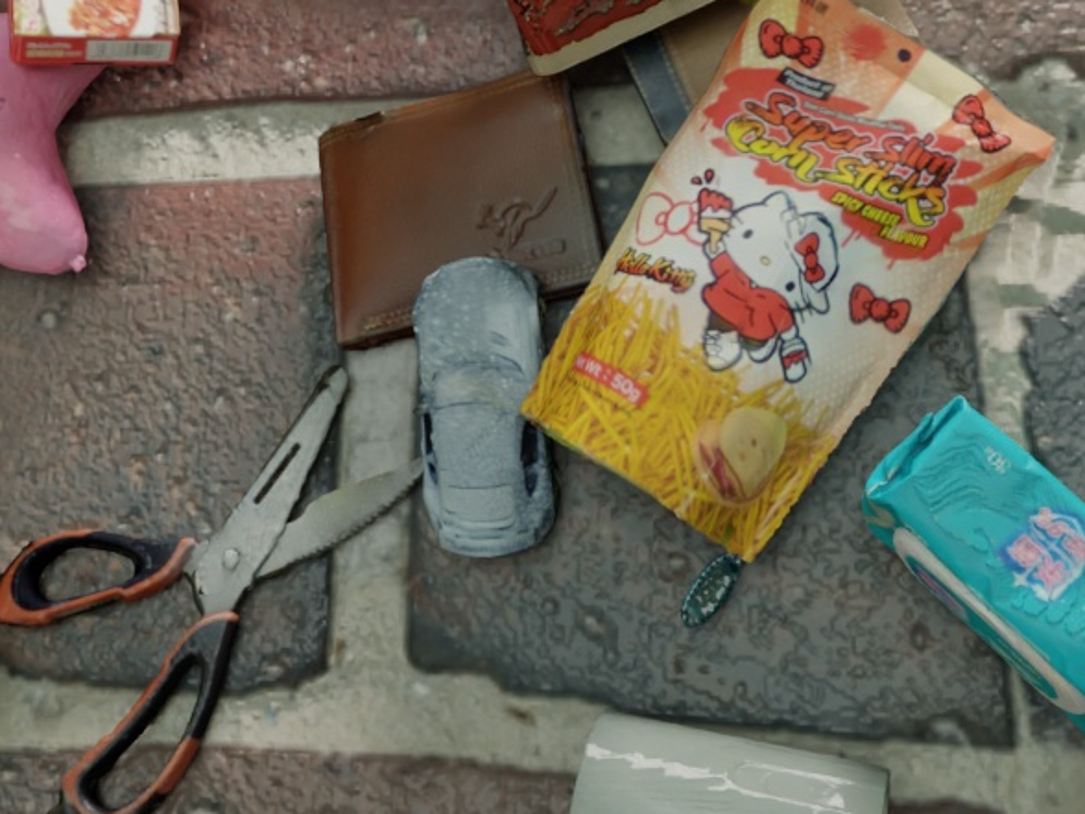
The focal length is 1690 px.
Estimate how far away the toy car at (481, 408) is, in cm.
68.6
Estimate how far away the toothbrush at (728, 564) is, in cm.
66.2
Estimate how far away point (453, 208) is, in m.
0.714
